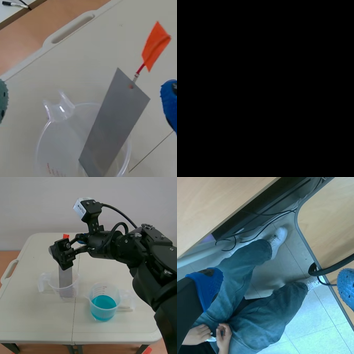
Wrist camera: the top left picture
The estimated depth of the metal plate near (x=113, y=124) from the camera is 19.5 centimetres.
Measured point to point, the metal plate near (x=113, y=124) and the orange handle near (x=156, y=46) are 8.9 centimetres apart.
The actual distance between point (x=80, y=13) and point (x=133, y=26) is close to 43.3 centimetres.
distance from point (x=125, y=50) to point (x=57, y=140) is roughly 19.4 centimetres
